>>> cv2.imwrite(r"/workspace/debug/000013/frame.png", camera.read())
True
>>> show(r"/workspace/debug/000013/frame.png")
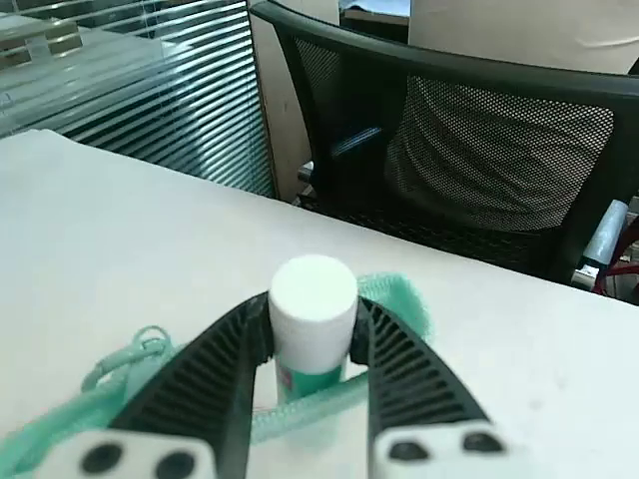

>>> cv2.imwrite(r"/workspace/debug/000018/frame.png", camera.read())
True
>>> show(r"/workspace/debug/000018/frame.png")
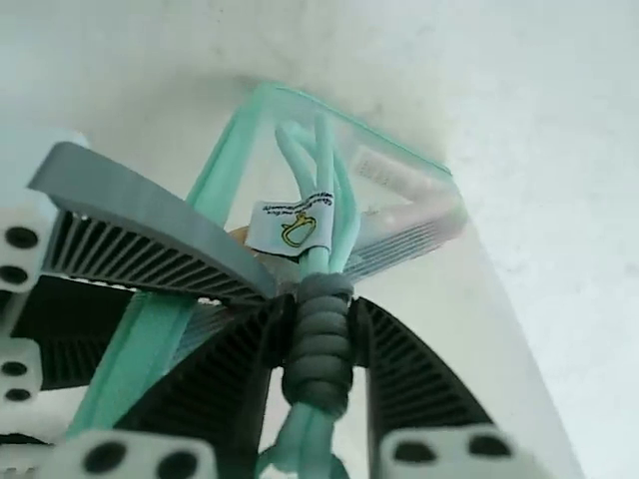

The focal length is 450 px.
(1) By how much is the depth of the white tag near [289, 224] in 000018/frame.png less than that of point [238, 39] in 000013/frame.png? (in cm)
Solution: 88.8
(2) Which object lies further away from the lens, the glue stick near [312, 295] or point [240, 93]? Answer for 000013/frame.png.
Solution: point [240, 93]
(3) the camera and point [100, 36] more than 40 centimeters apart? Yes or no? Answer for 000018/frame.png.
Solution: No.
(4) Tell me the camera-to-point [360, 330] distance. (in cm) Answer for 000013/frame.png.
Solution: 12.7
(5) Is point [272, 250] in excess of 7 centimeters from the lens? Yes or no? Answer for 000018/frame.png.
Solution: Yes.
